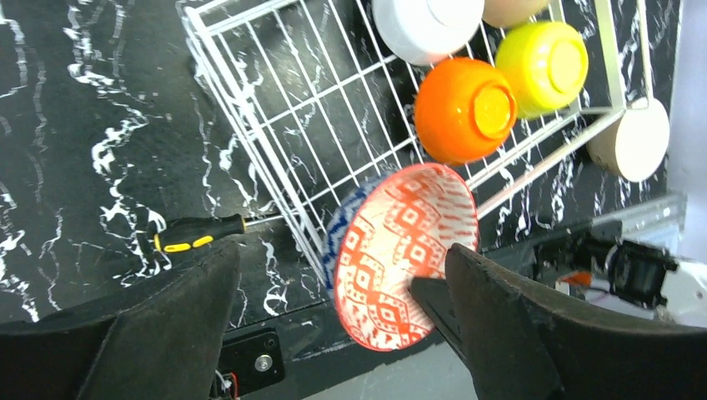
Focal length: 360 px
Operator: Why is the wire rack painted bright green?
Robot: It isn't green; the rack is white.
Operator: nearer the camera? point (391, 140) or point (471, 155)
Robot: Point (471, 155).
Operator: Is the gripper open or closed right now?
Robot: It looks open.
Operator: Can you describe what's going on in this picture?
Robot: A dark gripper reaches in over a black marbled surface, with a patterned bowl near its fingers. A white wire rack holds several upside-down bowls in colours such as orange, yellow and white. A screwdriver with a black and yellow handle lies beside the rack.
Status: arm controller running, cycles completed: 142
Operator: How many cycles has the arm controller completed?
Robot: The arm controller has completed 142 cycles.
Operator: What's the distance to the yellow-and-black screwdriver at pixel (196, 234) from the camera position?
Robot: 34.4 centimeters.
